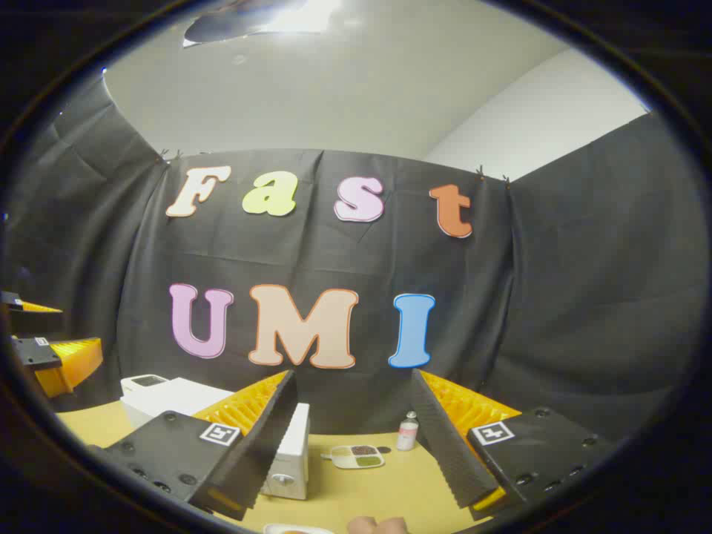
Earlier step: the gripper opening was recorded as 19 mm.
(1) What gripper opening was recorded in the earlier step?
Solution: 19 mm
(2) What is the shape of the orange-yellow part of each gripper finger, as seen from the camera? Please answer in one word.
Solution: Triangular
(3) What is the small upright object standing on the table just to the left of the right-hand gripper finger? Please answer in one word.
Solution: Bottle
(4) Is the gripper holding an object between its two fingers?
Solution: No, it is empty.
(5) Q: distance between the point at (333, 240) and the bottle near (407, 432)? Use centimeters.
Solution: 80.1 centimetres
